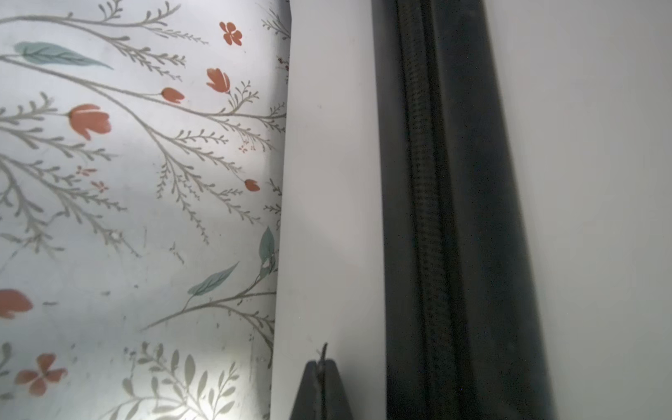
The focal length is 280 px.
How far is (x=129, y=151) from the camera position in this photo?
12.7 centimetres

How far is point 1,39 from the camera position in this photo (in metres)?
0.106

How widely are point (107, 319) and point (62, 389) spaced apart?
0.024 metres

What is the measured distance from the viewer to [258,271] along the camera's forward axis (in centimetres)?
15.8

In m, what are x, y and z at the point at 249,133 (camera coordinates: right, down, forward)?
(-0.056, -0.046, 0.178)

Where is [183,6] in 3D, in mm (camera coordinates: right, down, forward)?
(-94, -116, 168)

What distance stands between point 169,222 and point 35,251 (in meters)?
0.047

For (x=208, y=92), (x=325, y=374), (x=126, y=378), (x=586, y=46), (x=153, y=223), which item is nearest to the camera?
(x=586, y=46)

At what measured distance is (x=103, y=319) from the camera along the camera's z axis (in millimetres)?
106

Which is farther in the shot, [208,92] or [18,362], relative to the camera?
[208,92]

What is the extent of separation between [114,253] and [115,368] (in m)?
0.044

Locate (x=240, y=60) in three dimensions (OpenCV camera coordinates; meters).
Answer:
(-0.065, -0.095, 0.188)

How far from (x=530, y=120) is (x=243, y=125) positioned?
0.154 metres

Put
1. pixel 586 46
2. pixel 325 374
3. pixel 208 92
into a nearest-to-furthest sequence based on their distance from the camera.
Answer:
pixel 586 46 → pixel 325 374 → pixel 208 92

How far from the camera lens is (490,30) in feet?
0.249

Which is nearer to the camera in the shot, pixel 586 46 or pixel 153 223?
pixel 586 46

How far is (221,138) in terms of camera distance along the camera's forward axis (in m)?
0.163

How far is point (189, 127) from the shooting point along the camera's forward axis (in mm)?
151

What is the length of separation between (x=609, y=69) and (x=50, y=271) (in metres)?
0.174

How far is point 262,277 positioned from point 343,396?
0.096 m

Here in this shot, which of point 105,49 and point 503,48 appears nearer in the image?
point 503,48

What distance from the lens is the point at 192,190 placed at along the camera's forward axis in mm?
144

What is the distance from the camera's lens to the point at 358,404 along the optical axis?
94 mm
